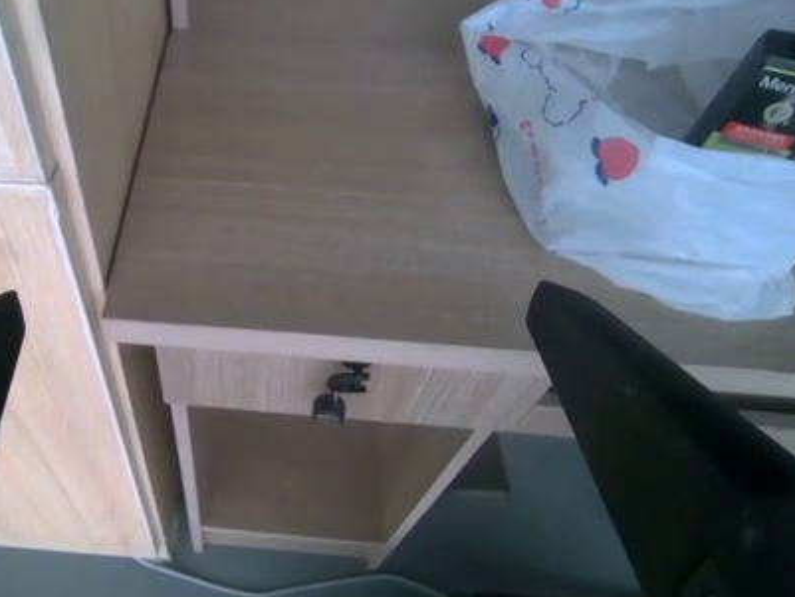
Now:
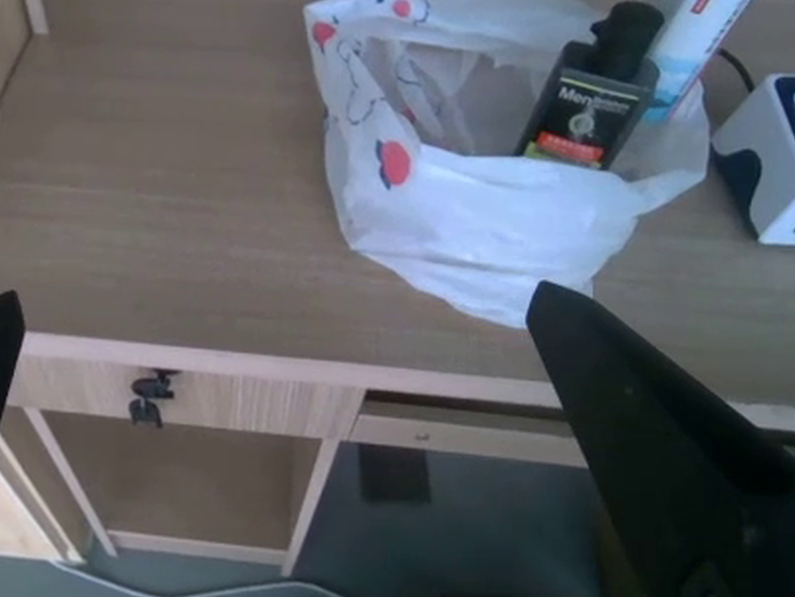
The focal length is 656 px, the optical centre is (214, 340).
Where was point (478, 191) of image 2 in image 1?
[713, 183]
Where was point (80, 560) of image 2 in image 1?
[167, 557]
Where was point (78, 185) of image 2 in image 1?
[253, 181]
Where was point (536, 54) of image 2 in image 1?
[702, 46]
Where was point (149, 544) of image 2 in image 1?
[239, 540]
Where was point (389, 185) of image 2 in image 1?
[607, 182]
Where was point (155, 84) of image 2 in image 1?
[307, 79]
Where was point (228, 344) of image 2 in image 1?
[440, 338]
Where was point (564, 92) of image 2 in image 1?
[765, 81]
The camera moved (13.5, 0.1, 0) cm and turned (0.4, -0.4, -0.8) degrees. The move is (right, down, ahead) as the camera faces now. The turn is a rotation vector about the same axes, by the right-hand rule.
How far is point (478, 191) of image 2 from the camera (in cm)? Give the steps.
Match in image 1: (713, 183)
Lens distortion: small
Without the rotation = (713, 183) rotated by (-0.4, 0.4, 0.8) degrees = (722, 194)
Disparity in x = 722 - 478 = 244 px
Pixels from centre = 722 - 214 = 508 px
Depth = (focal length * move right - pixels from centre * move ahead) / disparity = (656 * 13.5 - 508 * 0) / 244 = (8856 - 0) / 244 = 8856 / 244 = 36.3 cm
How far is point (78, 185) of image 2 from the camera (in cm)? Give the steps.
Match in image 1: (253, 181)
Lens distortion: small
Without the rotation = (253, 181) rotated by (-0.4, 0.4, 0.8) degrees = (260, 186)
Disparity in x = 260 - 78 = 182 px
Pixels from centre = 260 - 214 = 46 px
Depth = (focal length * move right - pixels from centre * move ahead) / disparity = (656 * 13.5 - 46 * 0) / 182 = (8856 - 0) / 182 = 8856 / 182 = 48.7 cm
